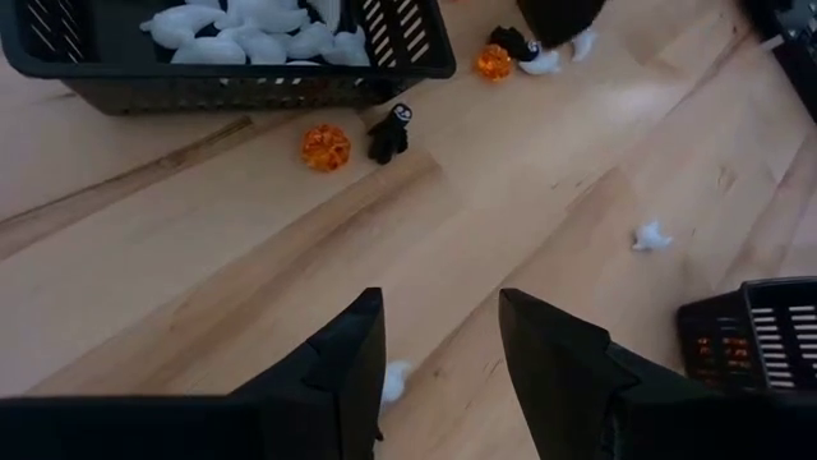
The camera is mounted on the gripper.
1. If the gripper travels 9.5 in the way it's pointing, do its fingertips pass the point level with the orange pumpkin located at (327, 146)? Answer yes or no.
Yes
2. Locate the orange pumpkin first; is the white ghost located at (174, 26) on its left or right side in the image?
left
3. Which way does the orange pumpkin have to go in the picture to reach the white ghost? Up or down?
up
